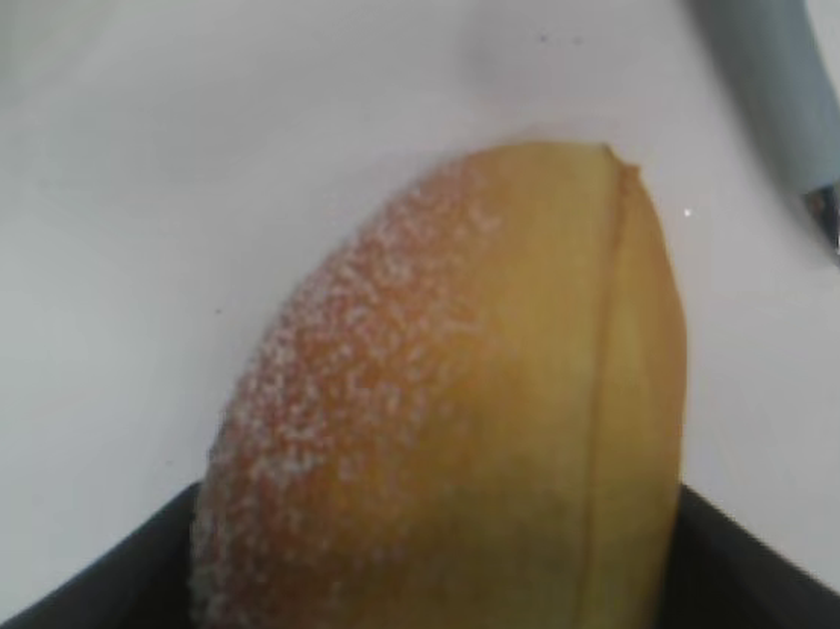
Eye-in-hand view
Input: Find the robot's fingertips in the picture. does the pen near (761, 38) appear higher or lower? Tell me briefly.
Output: In the picture, the pen near (761, 38) appears higher than the robot's fingertips.
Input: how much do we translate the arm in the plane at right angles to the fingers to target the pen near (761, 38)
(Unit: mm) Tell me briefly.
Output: Move 46 mm right and 74 mm up.
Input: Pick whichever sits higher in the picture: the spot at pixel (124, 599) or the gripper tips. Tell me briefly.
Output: The gripper tips are higher in the picture.
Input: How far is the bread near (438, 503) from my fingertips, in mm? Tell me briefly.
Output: Something like 38 mm.
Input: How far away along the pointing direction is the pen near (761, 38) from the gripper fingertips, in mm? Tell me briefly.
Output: Approx. 13 mm.
